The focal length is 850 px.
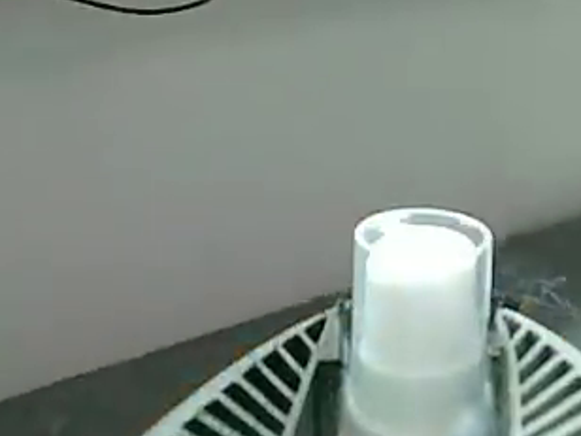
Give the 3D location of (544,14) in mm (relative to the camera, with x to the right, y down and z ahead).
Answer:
(165, -133, 542)

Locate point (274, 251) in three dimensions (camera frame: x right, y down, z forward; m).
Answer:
(-0.010, 0.022, 0.552)

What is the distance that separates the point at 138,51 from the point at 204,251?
0.459 ft

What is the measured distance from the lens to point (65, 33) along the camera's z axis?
41.3 cm

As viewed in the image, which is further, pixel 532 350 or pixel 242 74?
pixel 242 74

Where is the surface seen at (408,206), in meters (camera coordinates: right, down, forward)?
(0.082, -0.008, 0.585)

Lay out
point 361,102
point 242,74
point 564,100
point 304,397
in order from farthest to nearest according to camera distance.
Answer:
point 564,100, point 361,102, point 242,74, point 304,397

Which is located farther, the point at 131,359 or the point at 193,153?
the point at 131,359

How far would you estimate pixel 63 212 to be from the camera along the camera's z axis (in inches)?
18.48

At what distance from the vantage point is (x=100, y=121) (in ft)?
1.47

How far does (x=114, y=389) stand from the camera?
52.4 centimetres

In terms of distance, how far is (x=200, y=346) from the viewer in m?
0.55

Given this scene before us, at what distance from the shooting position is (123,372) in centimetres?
53.5

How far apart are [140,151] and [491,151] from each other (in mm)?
255

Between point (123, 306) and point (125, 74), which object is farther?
point (123, 306)

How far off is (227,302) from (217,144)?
0.12 m

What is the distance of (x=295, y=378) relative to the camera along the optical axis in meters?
0.12

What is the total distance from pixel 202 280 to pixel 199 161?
0.09m

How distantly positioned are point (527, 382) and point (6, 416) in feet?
1.48

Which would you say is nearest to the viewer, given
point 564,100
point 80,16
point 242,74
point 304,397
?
point 304,397

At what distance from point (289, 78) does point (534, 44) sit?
0.593 ft

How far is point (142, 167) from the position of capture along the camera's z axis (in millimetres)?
475

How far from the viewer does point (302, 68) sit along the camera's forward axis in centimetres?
48.4
